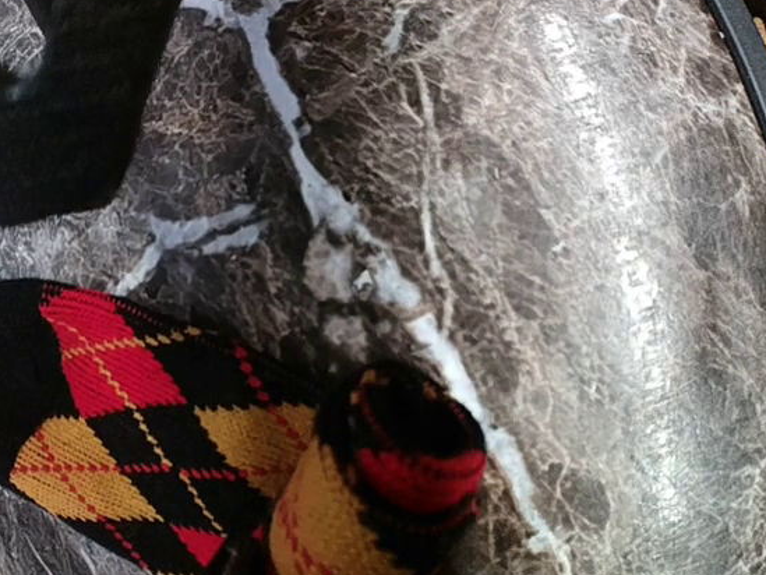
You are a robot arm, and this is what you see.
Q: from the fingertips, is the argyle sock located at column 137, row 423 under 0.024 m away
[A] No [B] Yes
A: A
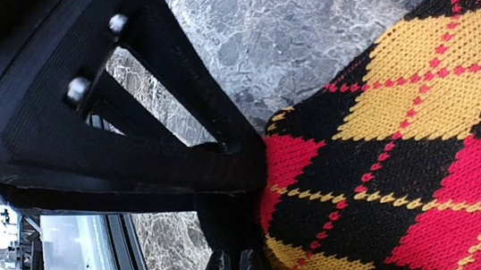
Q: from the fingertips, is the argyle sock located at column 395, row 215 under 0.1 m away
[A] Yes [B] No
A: A
